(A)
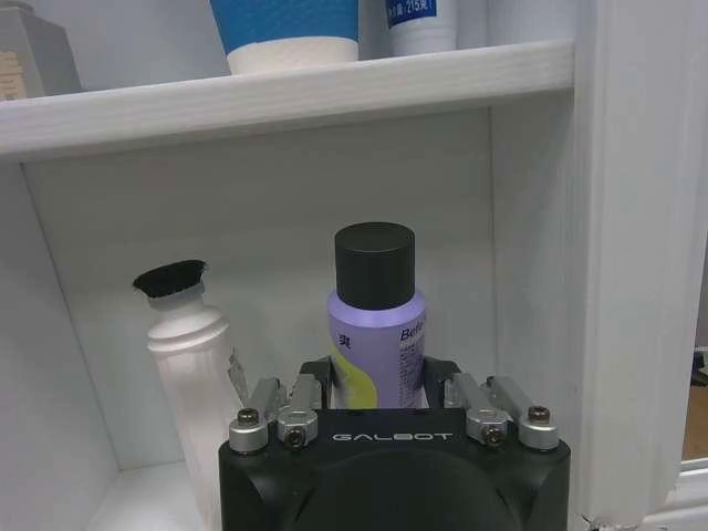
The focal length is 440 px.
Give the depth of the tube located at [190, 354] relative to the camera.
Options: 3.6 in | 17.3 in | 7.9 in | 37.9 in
7.9 in
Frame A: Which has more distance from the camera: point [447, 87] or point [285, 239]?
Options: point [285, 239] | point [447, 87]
point [285, 239]
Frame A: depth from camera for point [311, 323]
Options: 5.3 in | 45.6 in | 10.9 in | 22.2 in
10.9 in
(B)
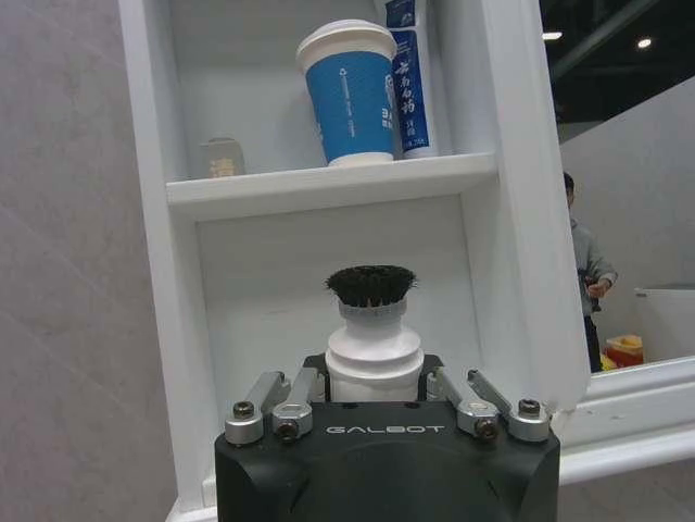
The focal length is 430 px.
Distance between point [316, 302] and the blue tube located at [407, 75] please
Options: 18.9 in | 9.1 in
9.1 in
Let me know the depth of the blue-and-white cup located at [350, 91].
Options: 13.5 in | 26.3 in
13.5 in
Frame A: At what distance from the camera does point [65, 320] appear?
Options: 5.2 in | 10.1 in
10.1 in
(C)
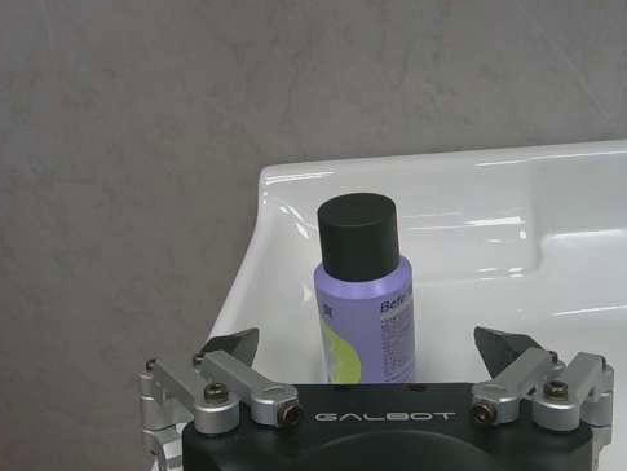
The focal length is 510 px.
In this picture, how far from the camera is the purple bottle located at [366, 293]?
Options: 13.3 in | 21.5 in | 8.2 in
8.2 in
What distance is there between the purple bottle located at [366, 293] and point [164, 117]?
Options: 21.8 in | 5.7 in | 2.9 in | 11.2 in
11.2 in
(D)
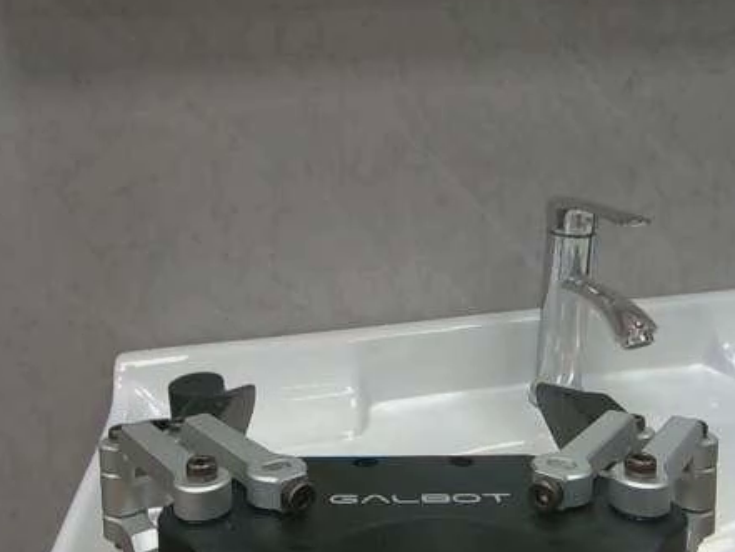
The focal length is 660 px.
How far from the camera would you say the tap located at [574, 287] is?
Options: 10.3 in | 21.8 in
21.8 in
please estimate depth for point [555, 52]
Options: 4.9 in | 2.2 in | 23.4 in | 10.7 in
23.4 in
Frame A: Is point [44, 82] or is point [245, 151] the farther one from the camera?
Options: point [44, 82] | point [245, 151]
point [245, 151]
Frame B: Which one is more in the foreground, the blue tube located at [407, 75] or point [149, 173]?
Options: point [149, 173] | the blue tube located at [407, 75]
point [149, 173]
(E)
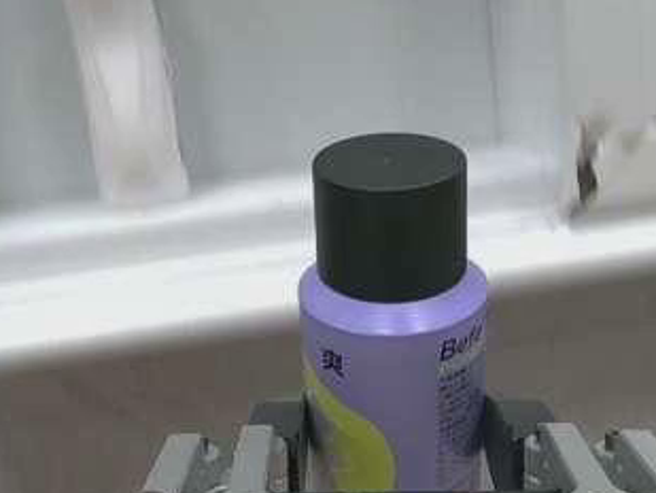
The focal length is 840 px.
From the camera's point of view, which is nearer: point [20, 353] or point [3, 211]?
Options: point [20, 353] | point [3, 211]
point [20, 353]
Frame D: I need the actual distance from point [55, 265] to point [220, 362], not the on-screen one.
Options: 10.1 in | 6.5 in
6.5 in
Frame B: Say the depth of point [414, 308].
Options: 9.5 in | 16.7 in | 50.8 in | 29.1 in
16.7 in
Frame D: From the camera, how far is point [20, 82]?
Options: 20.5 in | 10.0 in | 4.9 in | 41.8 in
20.5 in
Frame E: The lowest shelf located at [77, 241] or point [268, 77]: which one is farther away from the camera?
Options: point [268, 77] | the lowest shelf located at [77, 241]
point [268, 77]
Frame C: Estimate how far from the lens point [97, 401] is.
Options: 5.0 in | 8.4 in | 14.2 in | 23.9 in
23.9 in
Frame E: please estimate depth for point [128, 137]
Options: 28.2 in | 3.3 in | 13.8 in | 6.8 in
13.8 in
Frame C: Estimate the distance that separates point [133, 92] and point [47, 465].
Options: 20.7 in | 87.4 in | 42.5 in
20.7 in
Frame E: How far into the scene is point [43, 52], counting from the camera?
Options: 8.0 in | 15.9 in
15.9 in
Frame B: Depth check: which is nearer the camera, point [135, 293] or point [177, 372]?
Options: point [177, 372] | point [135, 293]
point [177, 372]
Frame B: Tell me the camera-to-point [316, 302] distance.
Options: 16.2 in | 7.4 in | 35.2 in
16.2 in
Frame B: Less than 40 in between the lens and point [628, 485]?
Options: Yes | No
Yes
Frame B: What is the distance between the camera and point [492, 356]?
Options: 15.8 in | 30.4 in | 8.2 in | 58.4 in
15.8 in
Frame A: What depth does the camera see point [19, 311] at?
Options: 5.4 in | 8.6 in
8.6 in
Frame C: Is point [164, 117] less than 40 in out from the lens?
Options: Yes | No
Yes
